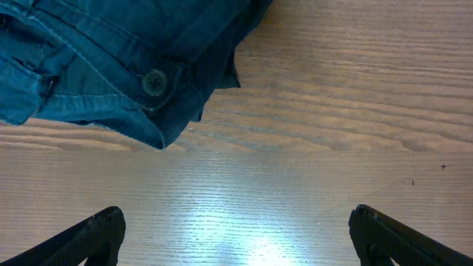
(1) how far is the hand from the dark navy denim garment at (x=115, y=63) at the finger tips
Solution: ~11.8 centimetres
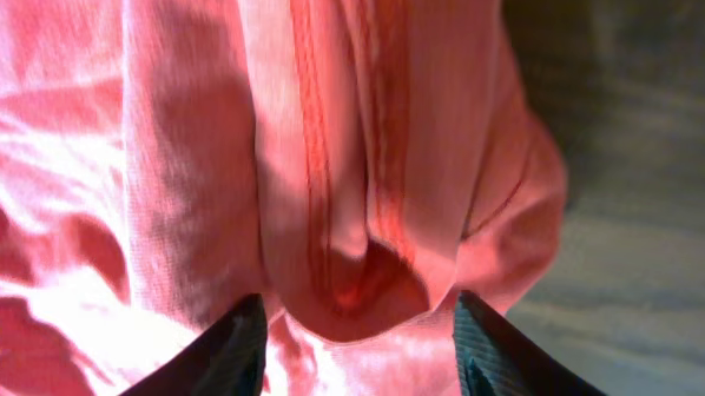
(2) how far is the hand from the fabric at (x=264, y=136) at the finger tips
Solution: ~5.1 centimetres
